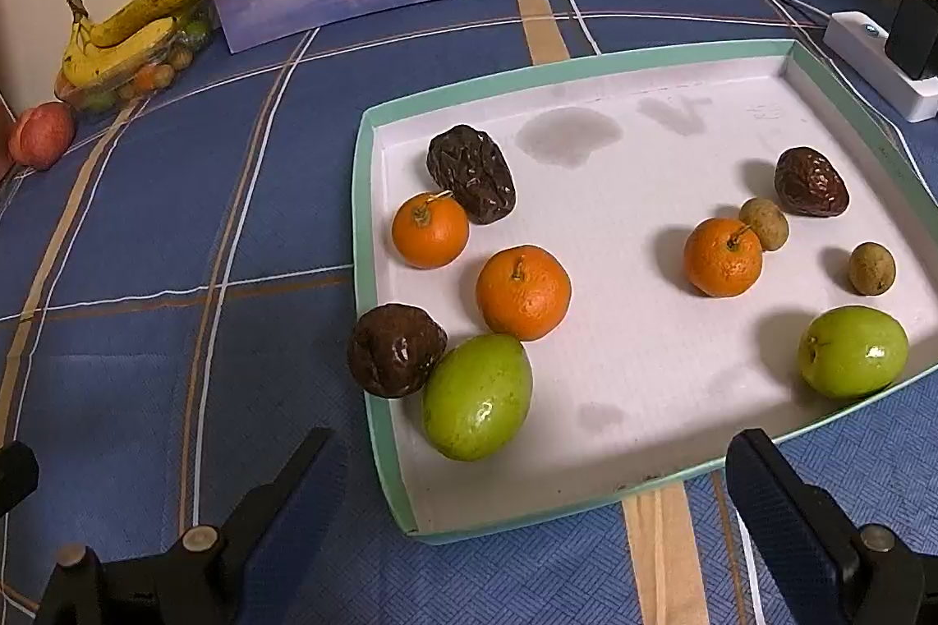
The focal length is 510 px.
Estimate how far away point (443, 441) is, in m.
0.169
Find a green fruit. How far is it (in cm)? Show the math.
Location: (479, 389)
Endpoints: (477, 337), (477, 459)
Apparent size = 459 - 337 = 122 px
Real size ~ 4.4 cm
Depth = focal length * real size / apparent size = 510 * 4.4 / 122 = 18.4 cm
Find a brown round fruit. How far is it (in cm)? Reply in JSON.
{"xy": [871, 267], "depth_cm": 20.2}
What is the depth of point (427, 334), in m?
0.179
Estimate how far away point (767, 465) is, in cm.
8.6
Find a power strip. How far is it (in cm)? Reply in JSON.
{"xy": [853, 37], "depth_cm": 31.6}
